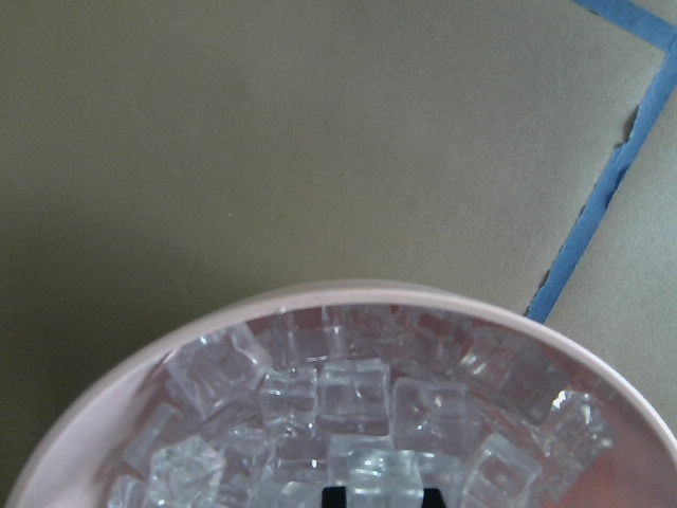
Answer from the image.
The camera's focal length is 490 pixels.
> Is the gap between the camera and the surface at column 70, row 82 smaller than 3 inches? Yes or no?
No
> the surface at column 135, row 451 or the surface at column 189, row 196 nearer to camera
The surface at column 135, row 451
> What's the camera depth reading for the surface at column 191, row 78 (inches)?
7.8 inches
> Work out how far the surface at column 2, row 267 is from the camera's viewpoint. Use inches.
8.3 inches
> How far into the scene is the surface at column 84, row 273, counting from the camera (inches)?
8.4 inches
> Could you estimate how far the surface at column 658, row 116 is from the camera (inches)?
8.2 inches
